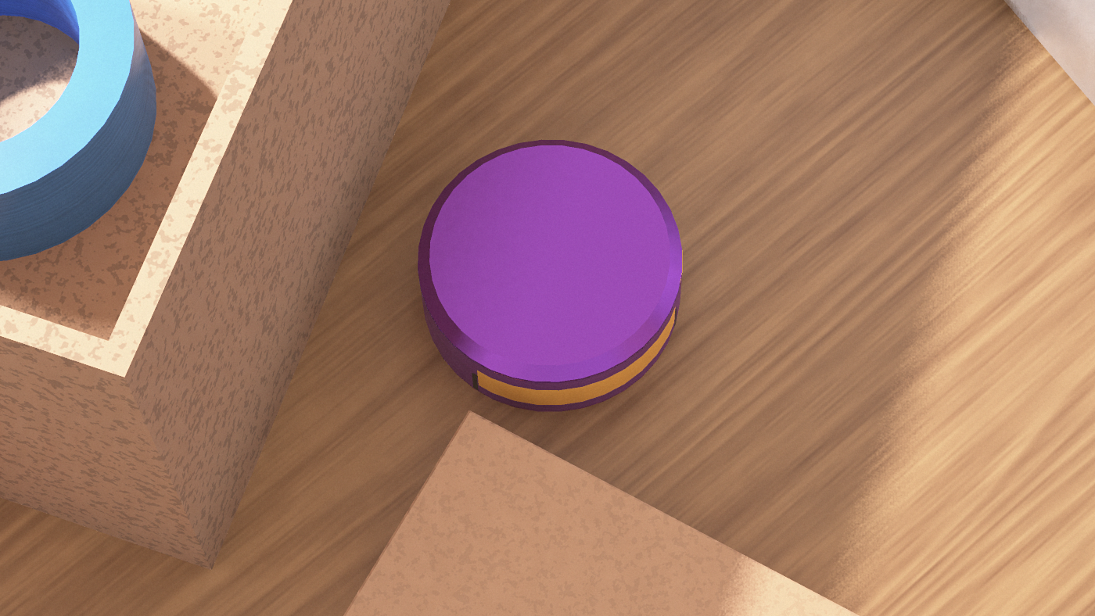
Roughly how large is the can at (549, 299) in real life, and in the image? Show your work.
Physical size ≈ 8.8 cm
Edges: (549, 140), (549, 411)
Size in pixels = 411 - 140 = 271 px
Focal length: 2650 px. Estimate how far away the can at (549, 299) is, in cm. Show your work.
Distance = focal length × physical size / size in pixels = 2650 × 8.8 / 271 = 86.1 cm
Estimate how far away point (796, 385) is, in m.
0.87
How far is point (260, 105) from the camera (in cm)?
73.2
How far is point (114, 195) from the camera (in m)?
0.89
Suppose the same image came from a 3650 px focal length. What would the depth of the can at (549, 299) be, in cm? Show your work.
Distance = focal length × physical size / size in pixels = 3650 × 8.8 / 271 = 118.5 cm
